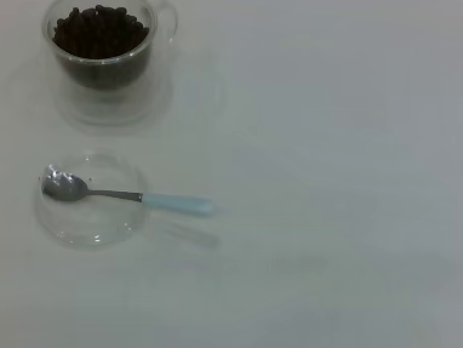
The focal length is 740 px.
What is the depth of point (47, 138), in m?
0.59
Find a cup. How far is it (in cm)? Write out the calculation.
Location: (114, 73)
Opposite edges: (44, 18), (151, 52)
Span in pixels = √((151 - 44)² + (52 - 18)²) = 112 px
True span ≈ 8.8 cm
Distance = focal length · true span / span in pixels = 740 · 8.8 / 112 = 58.1 cm
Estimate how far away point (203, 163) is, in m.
0.59
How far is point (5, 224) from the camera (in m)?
0.55
